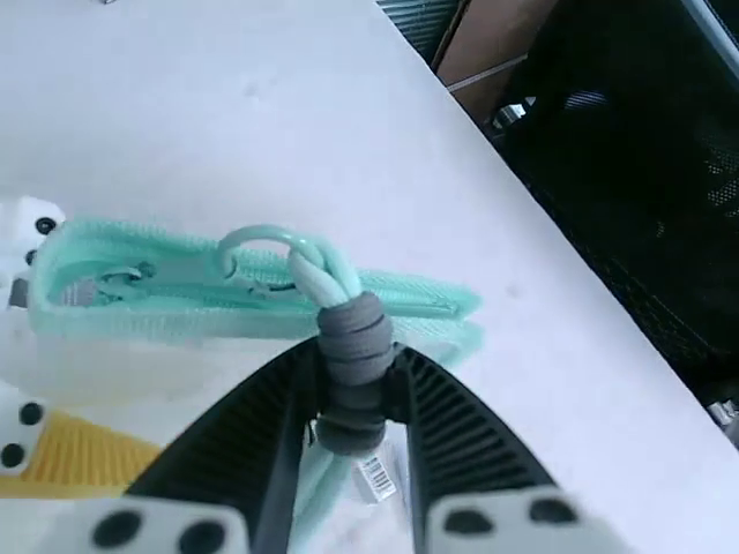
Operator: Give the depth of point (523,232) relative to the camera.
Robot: Roughly 493 millimetres.
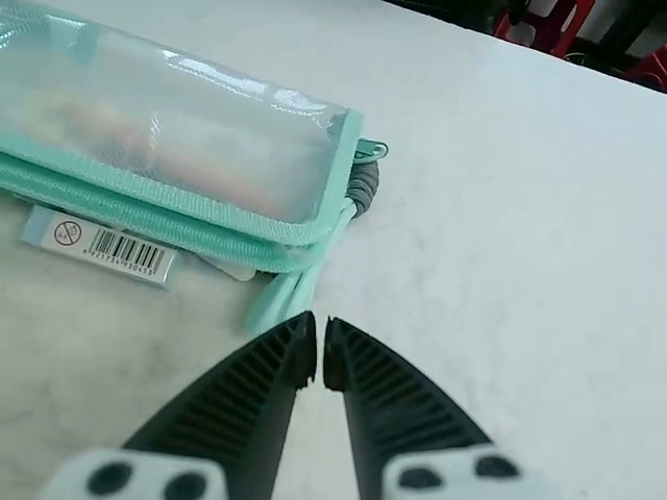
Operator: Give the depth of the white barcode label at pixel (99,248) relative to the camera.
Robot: Roughly 193 millimetres.
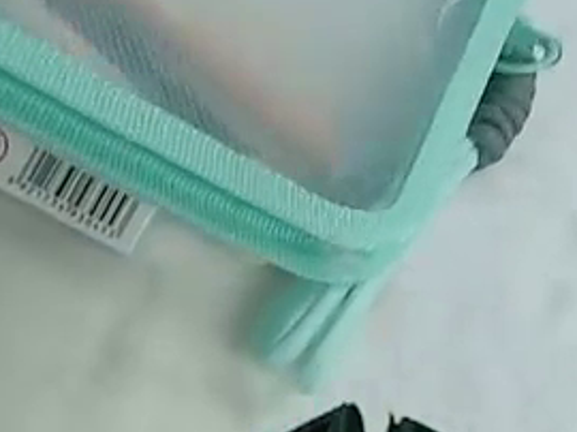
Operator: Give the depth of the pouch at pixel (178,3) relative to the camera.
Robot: Roughly 289 millimetres.
